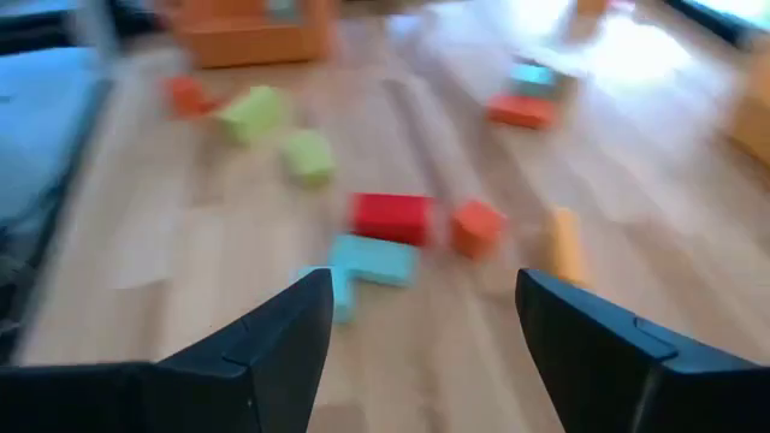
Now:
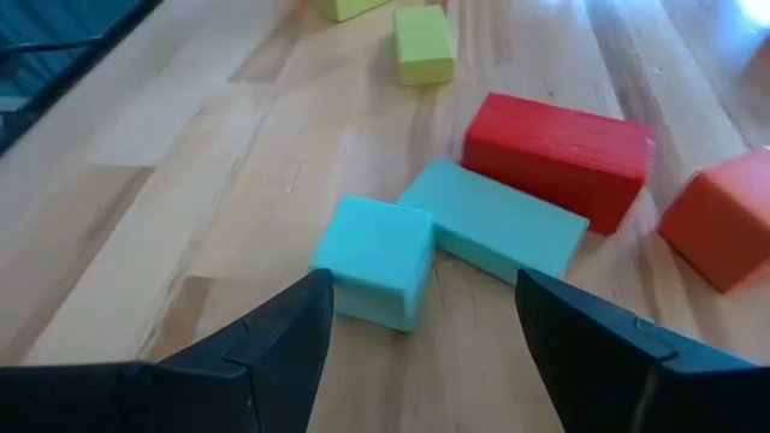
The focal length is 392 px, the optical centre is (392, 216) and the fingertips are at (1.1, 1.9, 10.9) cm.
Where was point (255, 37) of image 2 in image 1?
[184, 170]
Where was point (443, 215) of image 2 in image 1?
[353, 262]
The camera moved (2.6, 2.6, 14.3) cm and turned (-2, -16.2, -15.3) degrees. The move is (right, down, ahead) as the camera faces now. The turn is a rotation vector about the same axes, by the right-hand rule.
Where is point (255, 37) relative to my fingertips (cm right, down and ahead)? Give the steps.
Same point in image 1: (184, 170)
Lens distortion: small
Corrected for the turn = (184, 170) rotated by (2, 16.2, 15.3) degrees = (327, 126)
Parallax in y = 126 - 37 = 89 px
Pixels from centre = 126 - 216 = -90 px
Depth = (focal length * move down - pixels from centre * move ahead) / parallax = (392 * 2.6 - (-90) * 14.3) / 89 = (1019.2 - (-1287)) / 89 = 2306.2 / 89 = 25.9 cm
Right of the camera ≈ -9.2 cm
Down from the camera ≈ -12.0 cm
From the fingertips = (right, down, depth) - fingertips = (-9.2, -12.0, 25.9) - (1.1, 1.9, 10.9) = (-10.3, -13.9, 15.0) cm
If I closed now, would that point be between the fingertips? no
